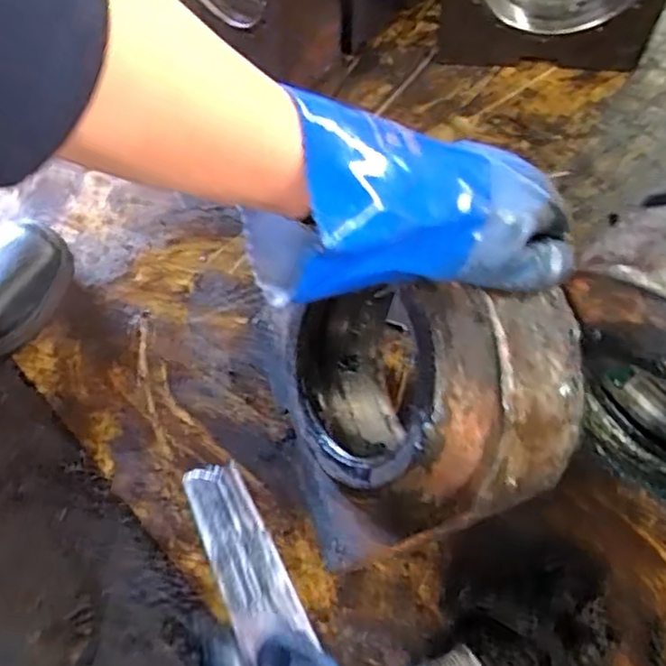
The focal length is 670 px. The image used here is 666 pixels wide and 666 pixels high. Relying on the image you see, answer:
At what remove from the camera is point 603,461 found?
59.1 centimetres

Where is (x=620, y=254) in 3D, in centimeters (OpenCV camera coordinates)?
(19.0, -5.2, 44.7)

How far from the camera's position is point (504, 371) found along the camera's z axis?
38.3 centimetres

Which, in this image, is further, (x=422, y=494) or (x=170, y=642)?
(x=170, y=642)

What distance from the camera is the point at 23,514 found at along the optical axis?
583 mm

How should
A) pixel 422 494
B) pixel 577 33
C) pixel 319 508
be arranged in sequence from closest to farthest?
pixel 422 494 → pixel 319 508 → pixel 577 33

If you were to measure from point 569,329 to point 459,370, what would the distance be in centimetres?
9.1

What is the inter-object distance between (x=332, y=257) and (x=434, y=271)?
85 millimetres

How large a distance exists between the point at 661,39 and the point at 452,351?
0.612 meters

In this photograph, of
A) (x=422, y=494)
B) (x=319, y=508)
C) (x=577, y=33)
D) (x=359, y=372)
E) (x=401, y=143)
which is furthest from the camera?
(x=577, y=33)

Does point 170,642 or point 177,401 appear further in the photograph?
point 177,401

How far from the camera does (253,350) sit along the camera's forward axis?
64.1 cm

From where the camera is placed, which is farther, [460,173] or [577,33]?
[577,33]

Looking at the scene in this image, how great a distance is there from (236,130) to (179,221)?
415mm

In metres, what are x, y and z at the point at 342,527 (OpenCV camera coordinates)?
(0.007, 0.145, 0.504)

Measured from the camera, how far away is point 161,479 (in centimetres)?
59.6

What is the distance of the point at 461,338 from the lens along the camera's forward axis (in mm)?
391

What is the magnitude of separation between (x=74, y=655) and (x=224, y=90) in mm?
467

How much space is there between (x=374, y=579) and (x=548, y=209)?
33.4 centimetres

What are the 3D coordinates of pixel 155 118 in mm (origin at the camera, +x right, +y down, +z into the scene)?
(-75, -91, 287)

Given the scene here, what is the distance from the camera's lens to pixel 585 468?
59.7cm

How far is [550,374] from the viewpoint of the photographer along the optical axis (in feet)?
1.335

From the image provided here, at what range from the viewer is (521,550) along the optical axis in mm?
552
